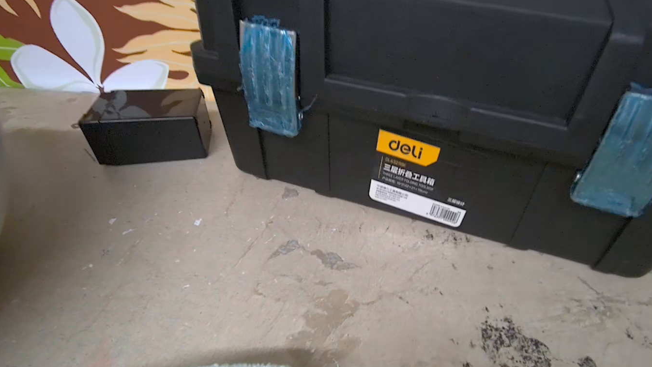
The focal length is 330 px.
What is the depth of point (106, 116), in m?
0.315
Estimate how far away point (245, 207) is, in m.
0.306
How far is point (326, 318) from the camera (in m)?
0.232
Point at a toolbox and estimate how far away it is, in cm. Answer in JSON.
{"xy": [549, 105], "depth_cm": 20.7}
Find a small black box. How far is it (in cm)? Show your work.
Location: (136, 125)
Edges: (142, 90), (147, 162)
Size in pixels = √((147 - 142)² + (162 - 90)²) = 72 px
Actual size ≈ 7.4 cm
Distance = focal length × actual size / size in pixels = 330 × 7.4 / 72 = 33.9 cm
